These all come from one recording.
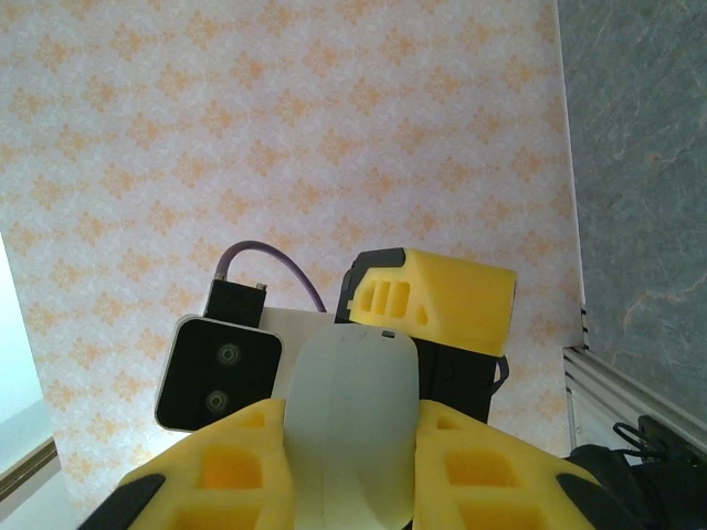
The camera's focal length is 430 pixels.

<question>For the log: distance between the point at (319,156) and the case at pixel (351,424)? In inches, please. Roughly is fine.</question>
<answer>Looks like 26 in.</answer>
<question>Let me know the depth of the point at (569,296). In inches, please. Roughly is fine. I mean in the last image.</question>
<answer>29 in from the camera.</answer>
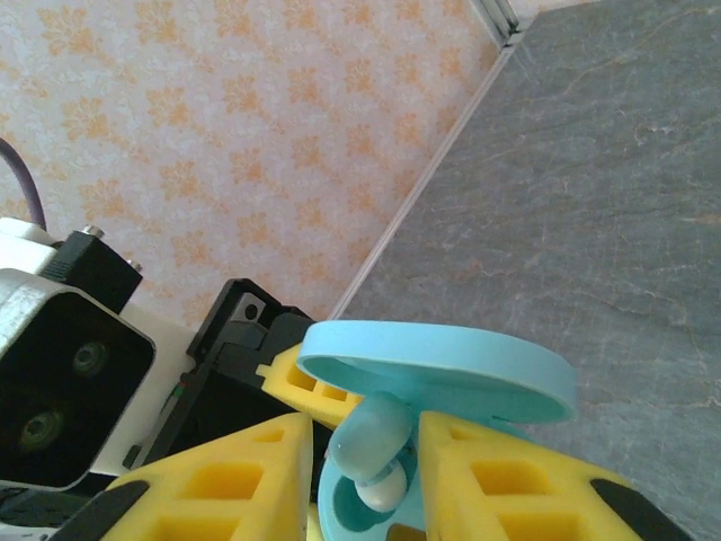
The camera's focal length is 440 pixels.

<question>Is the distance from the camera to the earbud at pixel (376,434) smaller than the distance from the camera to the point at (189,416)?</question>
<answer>yes</answer>
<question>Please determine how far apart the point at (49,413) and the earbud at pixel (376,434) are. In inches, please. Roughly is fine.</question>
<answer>Somewhere around 3 in.</answer>
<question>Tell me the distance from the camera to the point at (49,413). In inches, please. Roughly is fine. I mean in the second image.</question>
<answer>The camera is 4 in from the point at (49,413).</answer>
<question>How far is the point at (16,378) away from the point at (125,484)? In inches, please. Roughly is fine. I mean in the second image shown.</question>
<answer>It's about 2 in.</answer>
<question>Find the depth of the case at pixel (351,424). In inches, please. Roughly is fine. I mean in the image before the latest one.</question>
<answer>I'd estimate 3 in.</answer>
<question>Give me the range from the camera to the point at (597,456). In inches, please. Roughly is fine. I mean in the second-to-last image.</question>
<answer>Depth: 18 in.</answer>
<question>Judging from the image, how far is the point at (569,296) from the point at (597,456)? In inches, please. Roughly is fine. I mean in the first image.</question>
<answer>Roughly 13 in.</answer>
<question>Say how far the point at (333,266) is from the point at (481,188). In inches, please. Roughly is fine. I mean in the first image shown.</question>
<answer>It comes to 11 in.</answer>
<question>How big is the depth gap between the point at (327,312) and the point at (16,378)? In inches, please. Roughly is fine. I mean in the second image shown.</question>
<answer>My estimate is 27 in.</answer>
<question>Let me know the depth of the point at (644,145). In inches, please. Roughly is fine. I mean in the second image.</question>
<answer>Somewhere near 18 in.</answer>
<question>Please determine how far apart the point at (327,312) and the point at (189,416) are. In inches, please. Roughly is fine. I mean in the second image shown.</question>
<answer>I'd say 25 in.</answer>
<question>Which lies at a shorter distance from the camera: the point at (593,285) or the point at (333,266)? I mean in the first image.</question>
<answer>Looks like the point at (593,285).</answer>
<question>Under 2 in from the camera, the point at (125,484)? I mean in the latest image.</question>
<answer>no</answer>
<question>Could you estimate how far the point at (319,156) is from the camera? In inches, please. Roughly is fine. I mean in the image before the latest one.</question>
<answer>Roughly 28 in from the viewpoint.</answer>
